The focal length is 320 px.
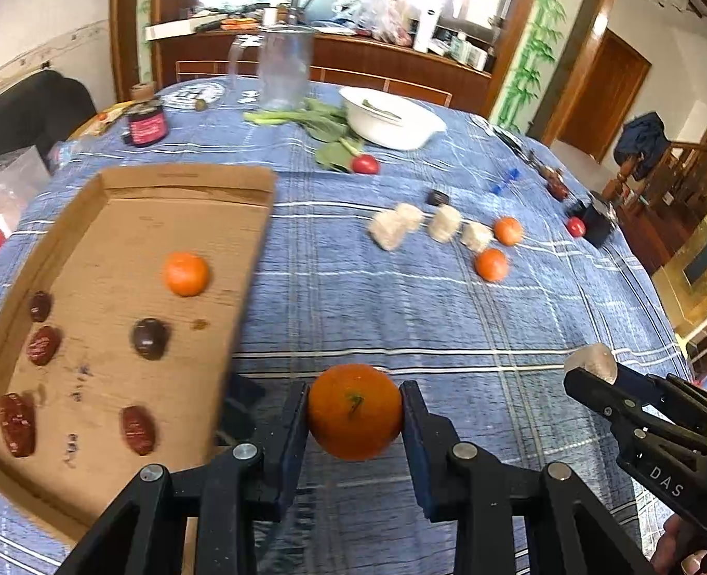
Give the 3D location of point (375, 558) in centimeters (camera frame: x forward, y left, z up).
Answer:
(12.7, -1.2, -14.6)

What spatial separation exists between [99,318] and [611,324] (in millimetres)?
497

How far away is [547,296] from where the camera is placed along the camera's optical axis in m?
0.279

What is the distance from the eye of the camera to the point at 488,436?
0.186 metres

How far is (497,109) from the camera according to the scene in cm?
96.4

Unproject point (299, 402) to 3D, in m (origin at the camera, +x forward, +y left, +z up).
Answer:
(0.098, 0.018, -0.037)

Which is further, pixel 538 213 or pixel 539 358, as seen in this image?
pixel 538 213

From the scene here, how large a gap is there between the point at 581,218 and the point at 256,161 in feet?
1.508

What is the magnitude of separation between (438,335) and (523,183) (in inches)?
14.15

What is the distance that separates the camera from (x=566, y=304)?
0.281 metres

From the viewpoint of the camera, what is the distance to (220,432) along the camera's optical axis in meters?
0.161

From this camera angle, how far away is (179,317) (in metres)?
0.200

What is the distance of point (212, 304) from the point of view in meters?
0.212

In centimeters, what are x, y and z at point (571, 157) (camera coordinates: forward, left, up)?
(323.8, -284.9, 176.4)

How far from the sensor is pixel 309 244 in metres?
0.269

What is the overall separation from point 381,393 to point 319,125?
0.397m

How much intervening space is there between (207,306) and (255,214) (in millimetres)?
107

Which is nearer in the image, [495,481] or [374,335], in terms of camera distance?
[495,481]

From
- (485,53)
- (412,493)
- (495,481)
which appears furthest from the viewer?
(485,53)

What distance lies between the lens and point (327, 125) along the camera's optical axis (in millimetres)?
394

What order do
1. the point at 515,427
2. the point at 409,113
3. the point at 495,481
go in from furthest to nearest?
the point at 409,113, the point at 515,427, the point at 495,481

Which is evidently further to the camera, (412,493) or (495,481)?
(412,493)

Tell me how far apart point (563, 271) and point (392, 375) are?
10.01 inches
